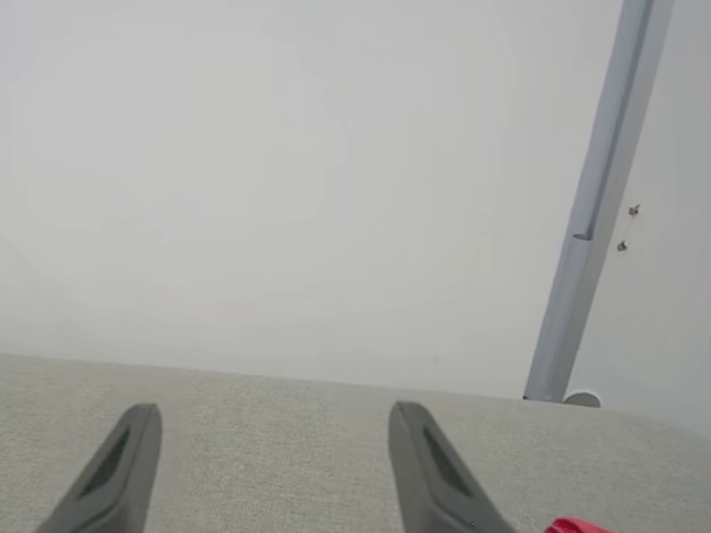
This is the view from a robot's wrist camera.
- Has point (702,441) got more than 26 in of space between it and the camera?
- no
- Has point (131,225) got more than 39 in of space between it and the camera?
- no
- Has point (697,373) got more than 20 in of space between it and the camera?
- yes
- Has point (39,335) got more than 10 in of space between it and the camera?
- yes
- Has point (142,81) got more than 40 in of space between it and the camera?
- no
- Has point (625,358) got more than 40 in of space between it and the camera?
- no
